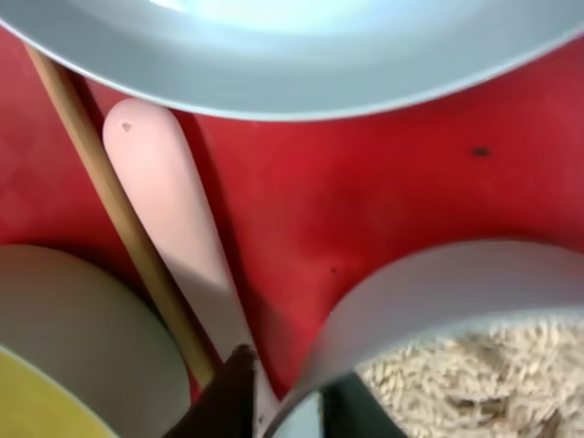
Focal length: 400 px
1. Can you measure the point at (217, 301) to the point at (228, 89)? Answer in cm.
6.4 cm
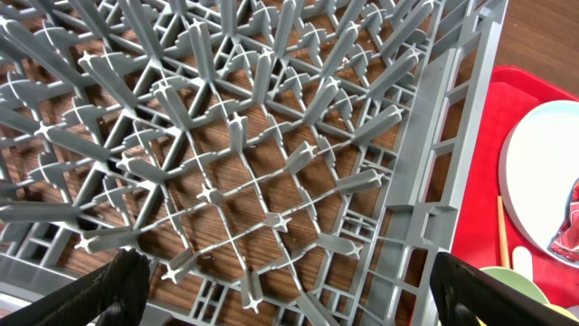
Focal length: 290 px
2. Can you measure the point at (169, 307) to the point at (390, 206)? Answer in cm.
21.3 cm
